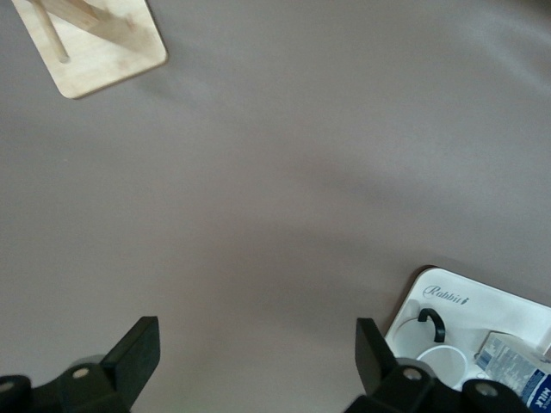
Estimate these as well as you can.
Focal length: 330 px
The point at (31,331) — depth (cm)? 56.9 centimeters.
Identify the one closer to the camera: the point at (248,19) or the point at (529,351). The point at (248,19).
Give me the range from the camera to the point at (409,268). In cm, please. 58.0 centimeters.
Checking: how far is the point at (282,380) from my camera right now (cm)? 62.4 centimeters.
